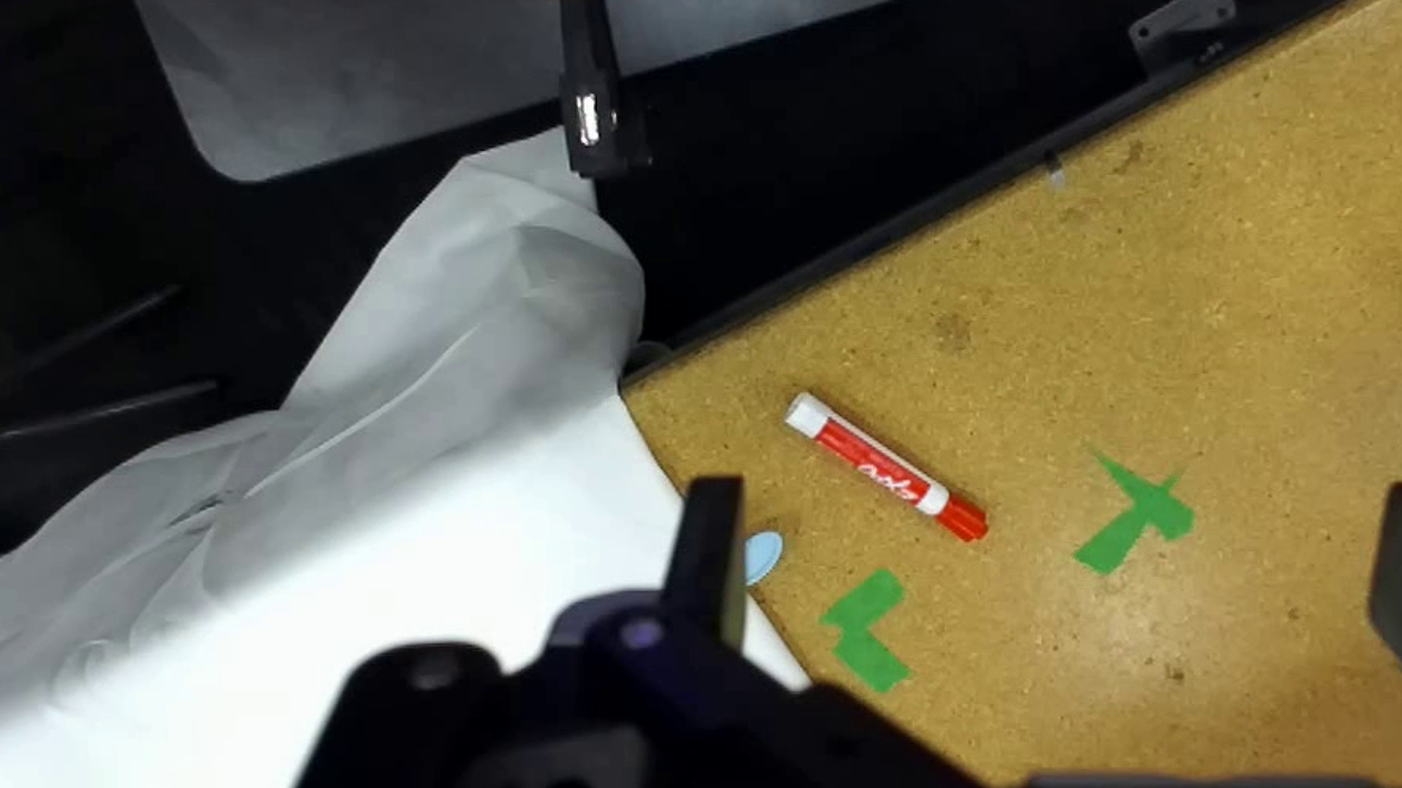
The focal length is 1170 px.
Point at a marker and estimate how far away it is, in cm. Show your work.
Location: (885, 467)
Endpoints: (791, 405), (985, 532)
Apparent size = sqrt((985 - 791)^2 + (532 - 405)^2) = 232 px
True size: about 11.8 cm
Depth = focal length * true size / apparent size = 1170 * 11.8 / 232 = 59.5 cm
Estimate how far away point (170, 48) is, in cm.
43.3
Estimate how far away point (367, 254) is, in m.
1.267
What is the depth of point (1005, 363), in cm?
58.3
